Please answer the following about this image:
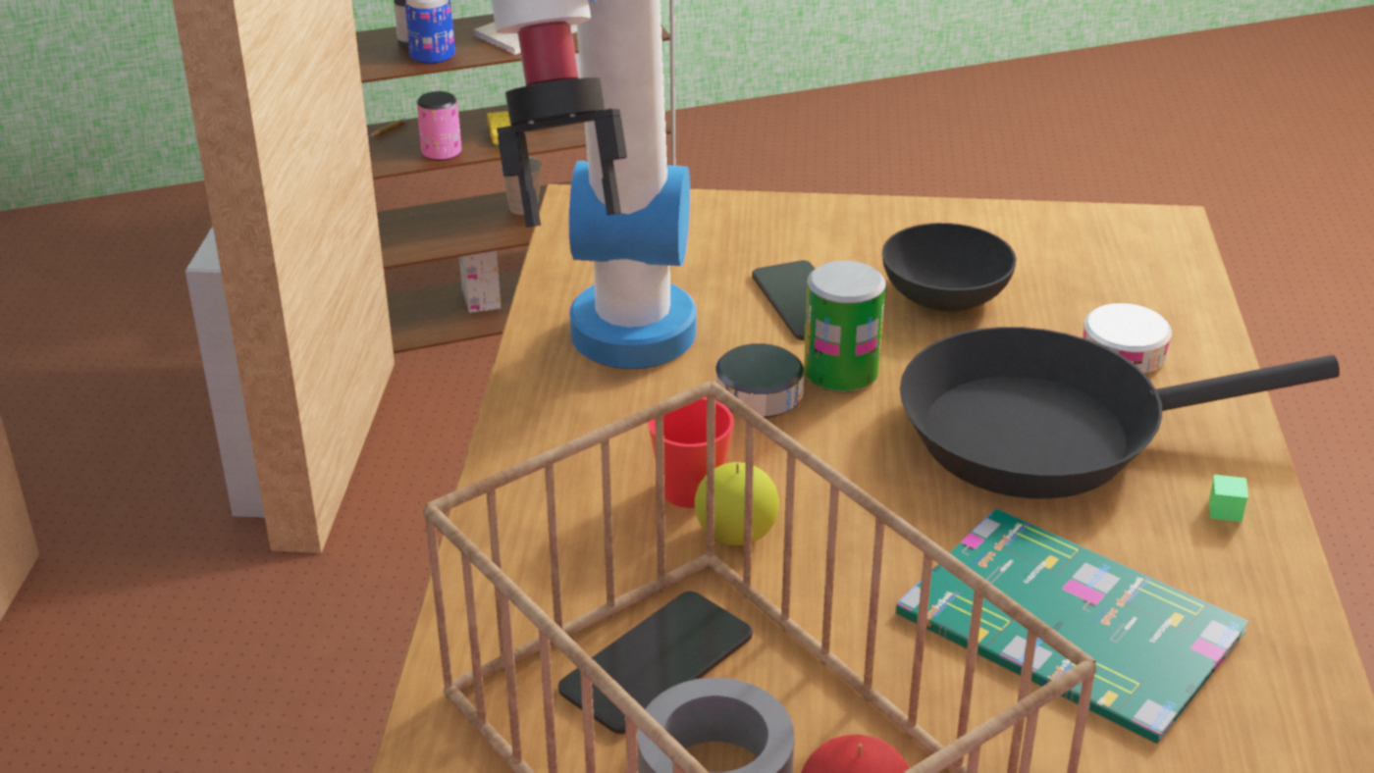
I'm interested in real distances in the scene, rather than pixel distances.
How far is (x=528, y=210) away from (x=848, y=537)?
405mm

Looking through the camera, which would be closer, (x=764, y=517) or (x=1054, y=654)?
(x=1054, y=654)

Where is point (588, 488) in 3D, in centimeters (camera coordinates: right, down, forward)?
(-8.9, 9.2, 157.3)

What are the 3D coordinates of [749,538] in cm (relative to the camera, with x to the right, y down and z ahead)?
(5.1, 12.3, 141.3)

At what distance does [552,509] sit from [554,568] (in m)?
0.059

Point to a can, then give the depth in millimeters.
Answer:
[1131, 334], 1717 millimeters

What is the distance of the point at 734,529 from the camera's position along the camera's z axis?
1469mm

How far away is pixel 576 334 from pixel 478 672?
1.733 feet

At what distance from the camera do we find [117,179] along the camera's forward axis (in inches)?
154.83

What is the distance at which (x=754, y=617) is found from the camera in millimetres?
1430

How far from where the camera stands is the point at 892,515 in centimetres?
123.9

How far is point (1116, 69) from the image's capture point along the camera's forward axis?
4.492 metres

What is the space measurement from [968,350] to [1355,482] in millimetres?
1645

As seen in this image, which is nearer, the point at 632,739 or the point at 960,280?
the point at 632,739

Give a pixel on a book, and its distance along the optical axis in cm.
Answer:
(1091, 609), 142.2 cm

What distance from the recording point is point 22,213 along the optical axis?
3.876 m

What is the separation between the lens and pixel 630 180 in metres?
1.622

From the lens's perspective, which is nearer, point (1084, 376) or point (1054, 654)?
point (1054, 654)

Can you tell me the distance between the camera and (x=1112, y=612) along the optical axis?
1.419 m
